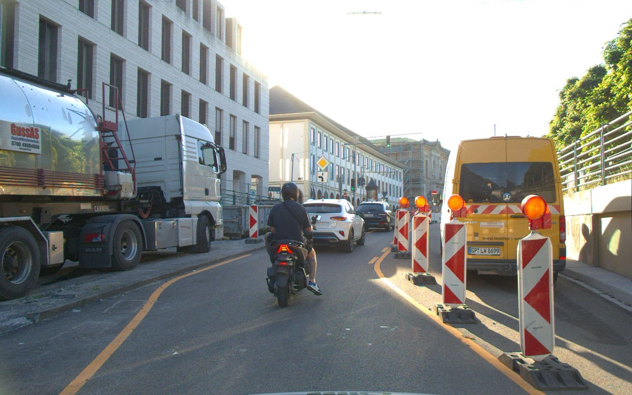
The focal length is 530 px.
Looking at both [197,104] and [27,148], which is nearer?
[27,148]

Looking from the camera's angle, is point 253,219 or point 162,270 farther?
point 253,219

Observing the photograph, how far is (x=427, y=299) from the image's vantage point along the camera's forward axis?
807cm

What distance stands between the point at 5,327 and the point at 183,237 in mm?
6644

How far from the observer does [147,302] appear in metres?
7.69

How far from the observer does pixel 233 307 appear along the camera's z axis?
7.38 metres

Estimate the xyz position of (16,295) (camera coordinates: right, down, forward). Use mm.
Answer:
(-4340, 1378, 7584)

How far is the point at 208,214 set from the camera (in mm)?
14853

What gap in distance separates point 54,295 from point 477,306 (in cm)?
603

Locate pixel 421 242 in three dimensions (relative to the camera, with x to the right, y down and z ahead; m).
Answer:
(1.89, 0.86, 9.99)

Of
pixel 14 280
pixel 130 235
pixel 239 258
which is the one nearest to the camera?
pixel 14 280

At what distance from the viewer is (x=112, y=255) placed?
33.2 feet

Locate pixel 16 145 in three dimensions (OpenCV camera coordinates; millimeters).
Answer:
(-4542, -694, 7932)

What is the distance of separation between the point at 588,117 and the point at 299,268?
93.8 feet

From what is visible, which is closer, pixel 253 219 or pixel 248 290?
pixel 248 290

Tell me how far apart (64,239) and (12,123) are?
1891 mm

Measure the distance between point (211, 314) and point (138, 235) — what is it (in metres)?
4.77

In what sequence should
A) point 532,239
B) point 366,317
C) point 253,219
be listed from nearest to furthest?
point 532,239
point 366,317
point 253,219

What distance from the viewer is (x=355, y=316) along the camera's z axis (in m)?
6.94

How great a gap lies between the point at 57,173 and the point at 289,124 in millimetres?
52026

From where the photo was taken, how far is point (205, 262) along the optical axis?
1172 cm

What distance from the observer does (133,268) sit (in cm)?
1063

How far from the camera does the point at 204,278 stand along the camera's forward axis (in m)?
9.91
